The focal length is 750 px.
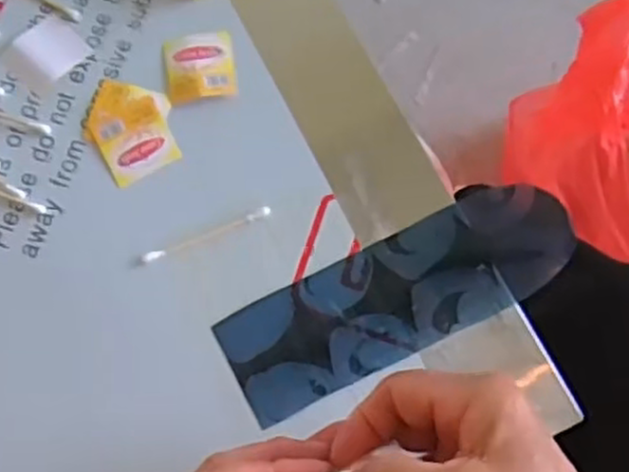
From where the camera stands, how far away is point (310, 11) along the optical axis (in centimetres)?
45.2

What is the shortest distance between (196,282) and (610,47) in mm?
429

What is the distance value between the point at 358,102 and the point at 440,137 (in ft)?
1.661

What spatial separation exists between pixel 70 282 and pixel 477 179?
0.600m

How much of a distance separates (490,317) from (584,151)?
1.029 feet

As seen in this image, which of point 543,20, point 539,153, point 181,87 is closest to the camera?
point 181,87

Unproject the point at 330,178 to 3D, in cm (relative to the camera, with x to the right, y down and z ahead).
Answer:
(0.9, -3.2, 42.0)

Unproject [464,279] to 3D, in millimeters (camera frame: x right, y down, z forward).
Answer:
(79, 23, 403)

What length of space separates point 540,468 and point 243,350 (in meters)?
0.169

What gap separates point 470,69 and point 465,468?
0.744 metres

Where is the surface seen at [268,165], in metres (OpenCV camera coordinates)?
(-0.026, -0.039, 0.418)

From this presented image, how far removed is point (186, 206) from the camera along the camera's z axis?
0.413 m

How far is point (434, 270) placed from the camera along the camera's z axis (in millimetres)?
404

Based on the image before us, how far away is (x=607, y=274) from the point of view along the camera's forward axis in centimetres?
44.8

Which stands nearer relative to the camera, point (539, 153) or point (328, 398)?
point (328, 398)

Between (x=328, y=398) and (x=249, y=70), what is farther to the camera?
(x=249, y=70)

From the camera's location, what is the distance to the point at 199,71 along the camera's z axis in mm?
431

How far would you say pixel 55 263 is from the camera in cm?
40.9

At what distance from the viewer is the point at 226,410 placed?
1.266 ft

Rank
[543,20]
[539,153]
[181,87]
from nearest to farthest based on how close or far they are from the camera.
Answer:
[181,87] < [539,153] < [543,20]

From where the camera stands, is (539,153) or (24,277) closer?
(24,277)

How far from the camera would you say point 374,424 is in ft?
1.041

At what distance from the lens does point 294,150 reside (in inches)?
16.62
